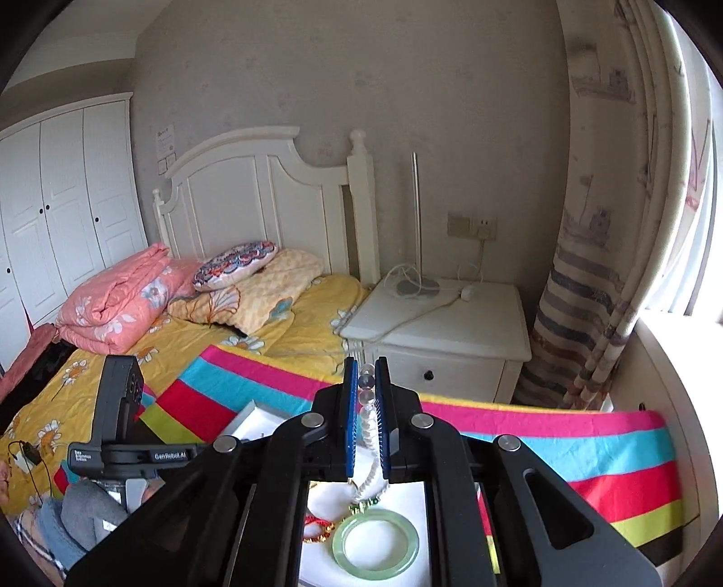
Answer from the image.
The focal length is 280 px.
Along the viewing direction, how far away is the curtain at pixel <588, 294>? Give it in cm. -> 50.9 cm
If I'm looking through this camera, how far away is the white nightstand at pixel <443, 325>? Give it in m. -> 0.740 m
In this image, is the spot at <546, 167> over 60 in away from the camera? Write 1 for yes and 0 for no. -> 0
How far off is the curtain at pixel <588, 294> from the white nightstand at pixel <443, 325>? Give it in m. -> 0.405 m
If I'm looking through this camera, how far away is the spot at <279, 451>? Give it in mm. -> 63 mm
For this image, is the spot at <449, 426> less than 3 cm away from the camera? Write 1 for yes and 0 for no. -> 0
